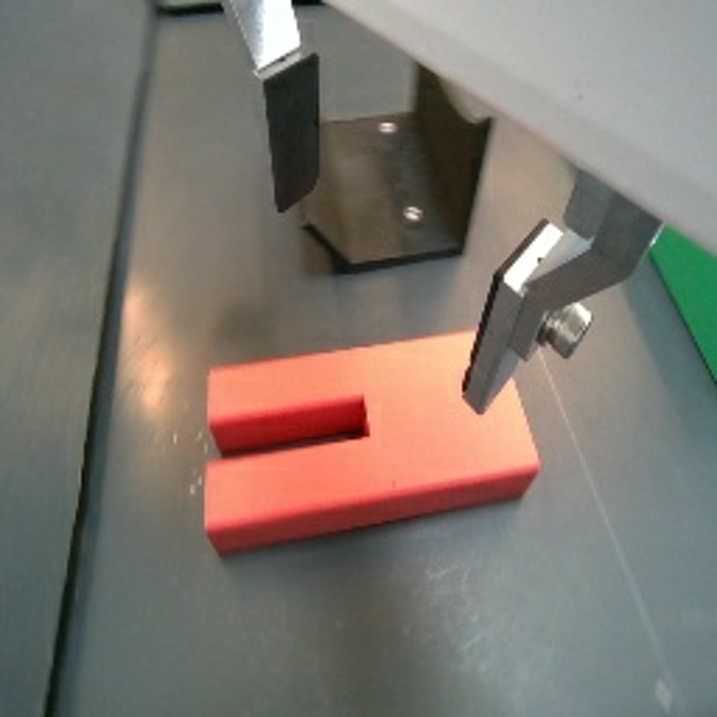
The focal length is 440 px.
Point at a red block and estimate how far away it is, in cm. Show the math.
Location: (418, 449)
Opposite edges: (220, 460), (521, 410)
Span in pixels = √((521 − 220)² + (460 − 410)²) = 305 px
True span ≈ 15.1 cm
Depth = focal length × true span / span in pixels = 440 × 15.1 / 305 = 21.8 cm
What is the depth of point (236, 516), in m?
0.186
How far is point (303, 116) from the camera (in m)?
0.156
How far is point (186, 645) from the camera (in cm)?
18.6
